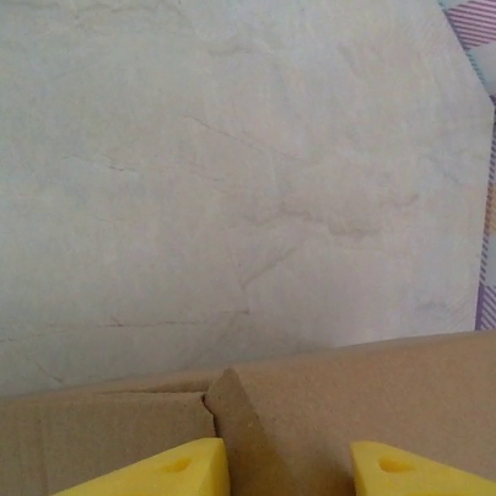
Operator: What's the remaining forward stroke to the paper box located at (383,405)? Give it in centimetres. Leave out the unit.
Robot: 2.6
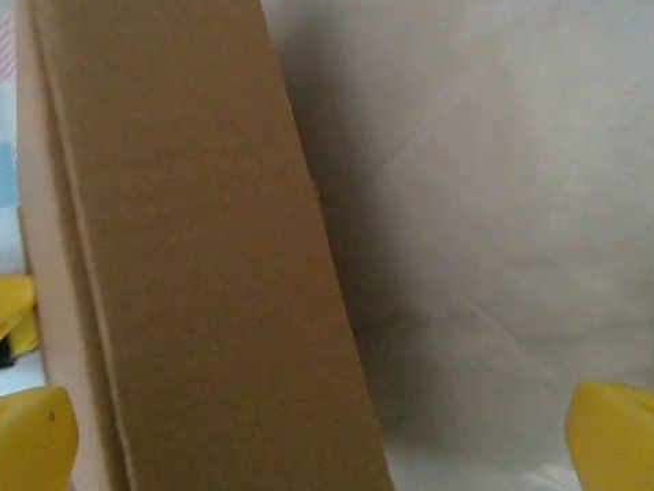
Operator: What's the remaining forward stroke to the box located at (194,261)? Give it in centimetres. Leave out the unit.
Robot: 2.7
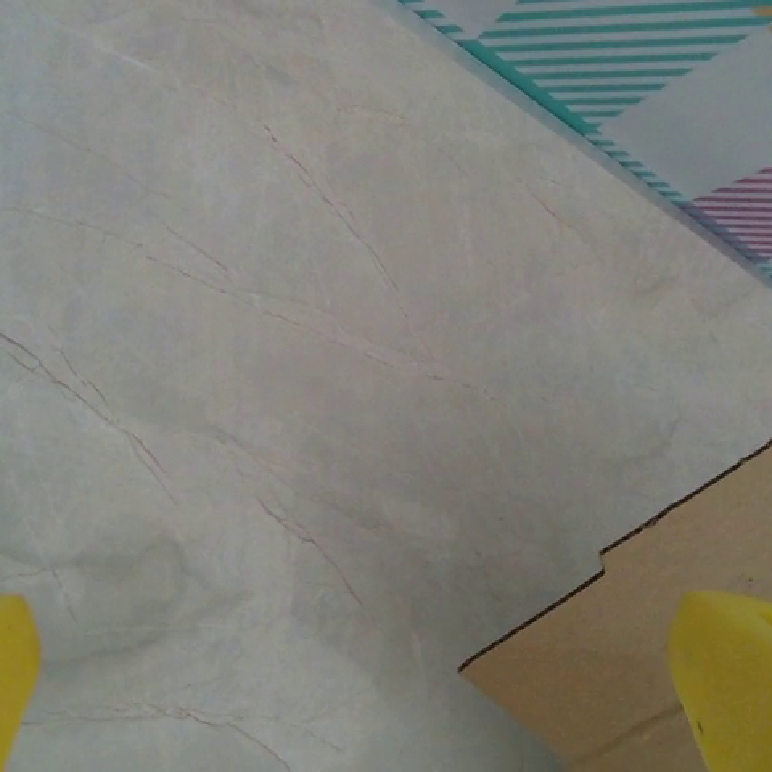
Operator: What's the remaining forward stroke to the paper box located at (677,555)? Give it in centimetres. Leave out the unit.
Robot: 5.0
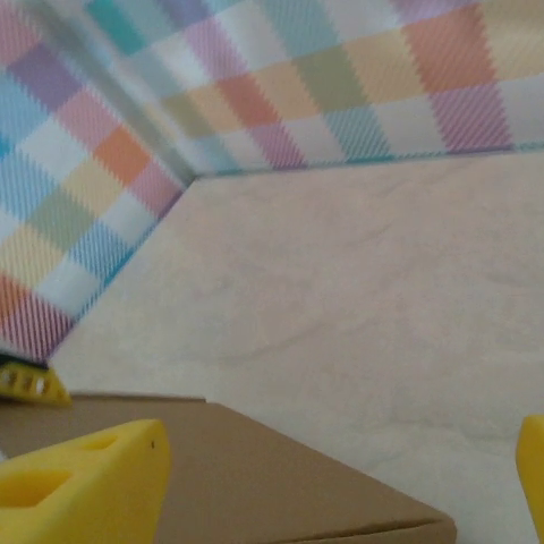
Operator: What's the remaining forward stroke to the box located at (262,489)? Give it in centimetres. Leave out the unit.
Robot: 9.8
